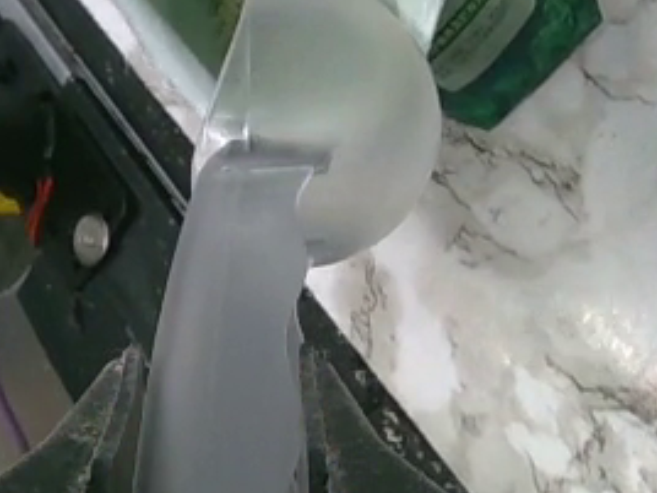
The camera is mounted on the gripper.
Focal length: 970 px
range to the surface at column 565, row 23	35.2 cm.
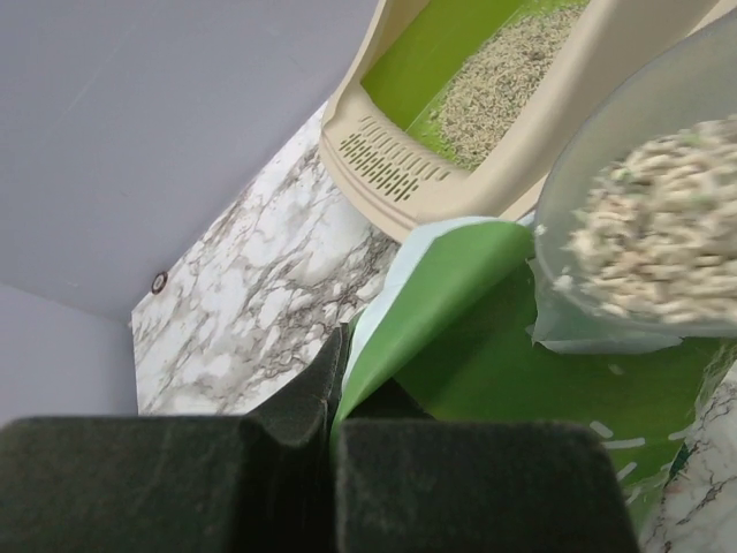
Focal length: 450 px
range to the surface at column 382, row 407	8.4 cm.
